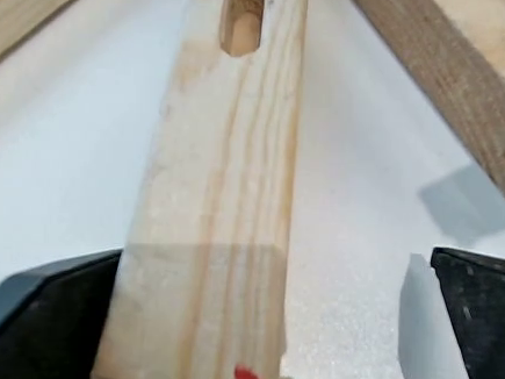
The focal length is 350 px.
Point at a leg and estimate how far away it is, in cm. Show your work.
Position in the image: (218, 204)
Edges: (145, 176), (292, 200)
Apparent size = √((292 - 145)² + (200 - 176)²) = 149 px
Actual size ≈ 3.3 cm
Distance from the camera = focal length · actual size / apparent size = 350 · 3.3 / 149 = 7.8 cm
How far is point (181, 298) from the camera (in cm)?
6.7
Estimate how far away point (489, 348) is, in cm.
7.3
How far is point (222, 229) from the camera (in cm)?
7.2
